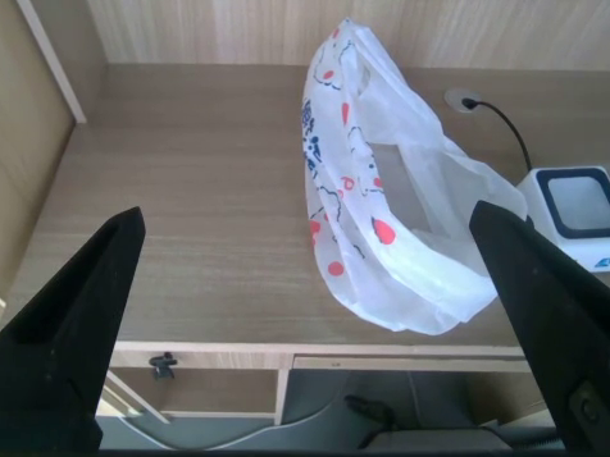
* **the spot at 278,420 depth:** 89.1 cm.
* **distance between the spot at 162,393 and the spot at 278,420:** 24.9 cm.
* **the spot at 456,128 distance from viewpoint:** 58.4 cm.
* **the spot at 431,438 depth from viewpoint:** 95.3 cm.
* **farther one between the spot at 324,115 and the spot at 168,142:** The spot at 168,142.
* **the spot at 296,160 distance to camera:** 52.7 cm.
